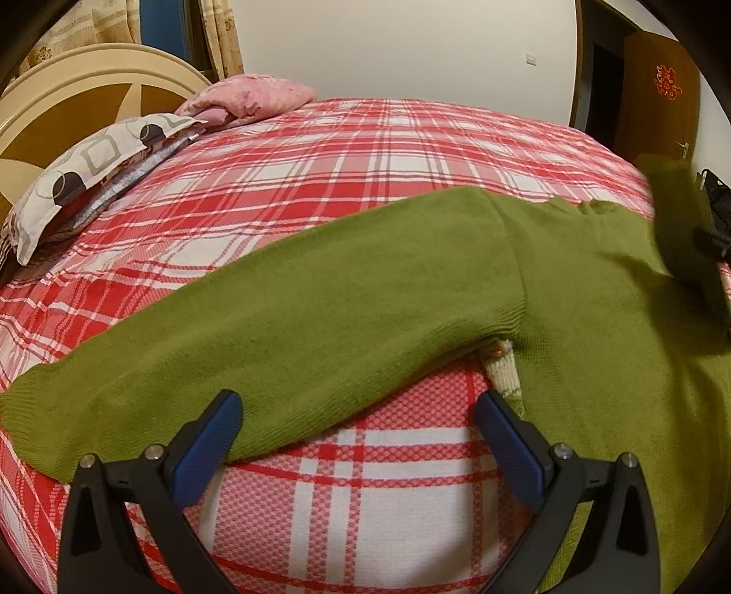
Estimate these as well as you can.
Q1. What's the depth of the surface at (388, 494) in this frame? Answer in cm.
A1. 8.7 centimetres

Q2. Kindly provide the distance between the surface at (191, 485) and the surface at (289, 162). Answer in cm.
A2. 36.4 centimetres

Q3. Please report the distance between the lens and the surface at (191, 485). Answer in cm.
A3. 6.2 centimetres

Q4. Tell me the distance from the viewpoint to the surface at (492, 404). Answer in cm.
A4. 9.3 centimetres

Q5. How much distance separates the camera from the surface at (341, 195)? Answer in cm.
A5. 25.0 centimetres

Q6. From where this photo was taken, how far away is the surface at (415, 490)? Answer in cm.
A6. 8.7 centimetres

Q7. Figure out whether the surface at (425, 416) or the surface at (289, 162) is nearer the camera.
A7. the surface at (425, 416)

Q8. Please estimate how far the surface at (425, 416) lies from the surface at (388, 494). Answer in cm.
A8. 3.6 centimetres

